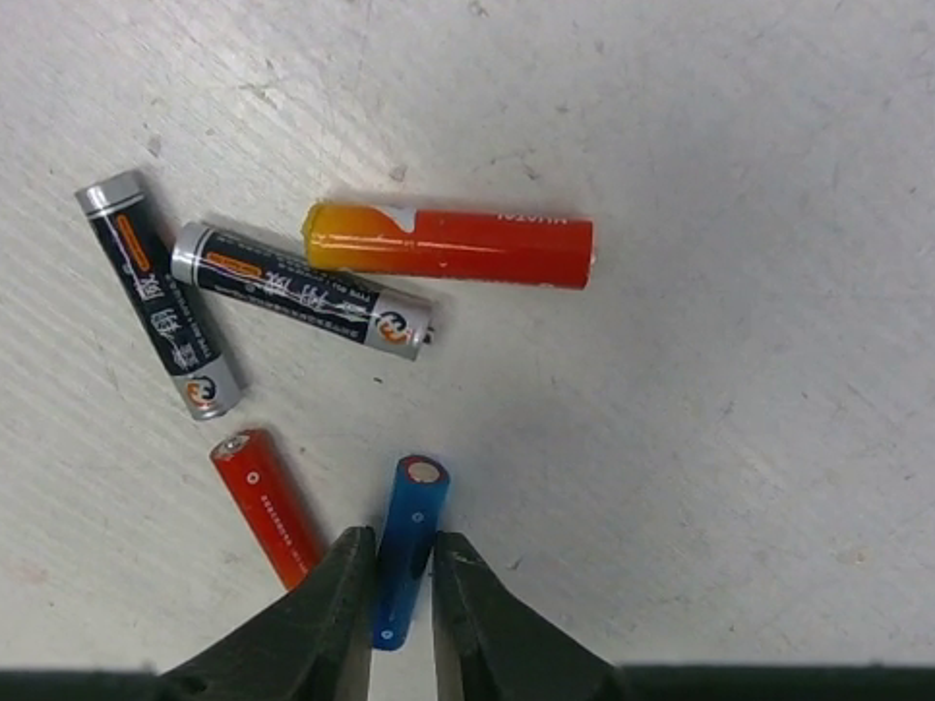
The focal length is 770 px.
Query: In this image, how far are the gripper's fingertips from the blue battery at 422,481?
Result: 0.7in
